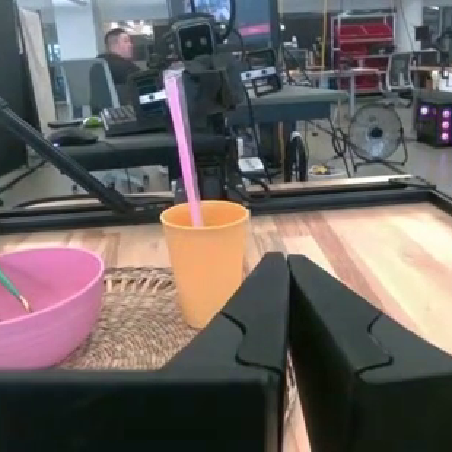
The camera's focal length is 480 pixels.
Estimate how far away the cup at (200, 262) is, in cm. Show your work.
Real size ≈ 6.6 cm
Opposite edges: (173, 269), (244, 253)
Size in pixels = √((244 - 173)² + (269 - 253)²) = 73 px
Depth = focal length · real size / size in pixels = 480 · 6.6 / 73 = 43.4 cm
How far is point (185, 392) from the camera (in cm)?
3.5
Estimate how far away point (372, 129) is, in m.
5.10
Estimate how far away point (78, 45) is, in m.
5.12
